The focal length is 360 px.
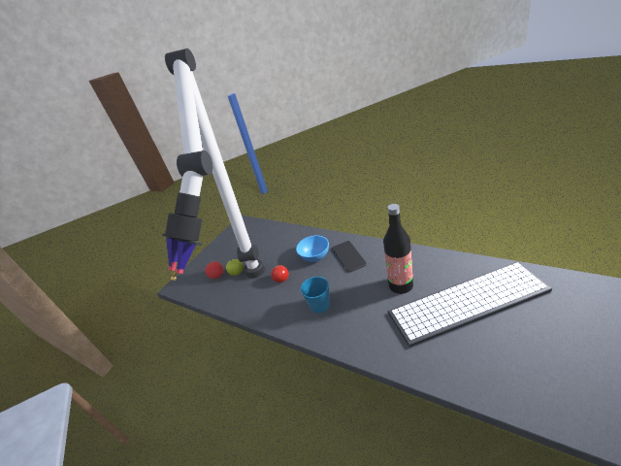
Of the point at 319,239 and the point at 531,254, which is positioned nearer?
the point at 319,239

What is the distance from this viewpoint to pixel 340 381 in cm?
162.1

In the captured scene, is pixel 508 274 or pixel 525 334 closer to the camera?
pixel 525 334

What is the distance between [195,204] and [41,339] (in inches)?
86.39

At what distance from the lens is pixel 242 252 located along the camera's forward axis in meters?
1.266

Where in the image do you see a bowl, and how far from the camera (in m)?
(312, 248), 1.367 m

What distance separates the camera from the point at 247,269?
4.303ft

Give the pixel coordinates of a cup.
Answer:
(316, 289)

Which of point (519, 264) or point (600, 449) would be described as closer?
point (600, 449)

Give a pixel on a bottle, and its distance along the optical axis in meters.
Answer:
(398,253), 1.013 meters

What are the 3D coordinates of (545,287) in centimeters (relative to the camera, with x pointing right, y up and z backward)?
(65.4, -15.2, -99.9)

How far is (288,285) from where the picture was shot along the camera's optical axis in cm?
124.8

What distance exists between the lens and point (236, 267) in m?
1.318

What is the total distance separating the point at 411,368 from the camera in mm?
913

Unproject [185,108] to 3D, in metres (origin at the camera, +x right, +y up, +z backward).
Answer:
(-0.304, 0.304, -0.877)

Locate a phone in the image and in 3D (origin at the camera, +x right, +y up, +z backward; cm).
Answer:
(348, 256), at (13.7, -8.5, -128.7)

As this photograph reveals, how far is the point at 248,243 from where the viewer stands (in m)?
1.258

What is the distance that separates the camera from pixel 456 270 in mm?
1138

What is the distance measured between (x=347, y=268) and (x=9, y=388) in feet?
6.934

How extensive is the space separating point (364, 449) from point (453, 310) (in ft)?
2.444

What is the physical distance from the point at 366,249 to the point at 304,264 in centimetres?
23.3
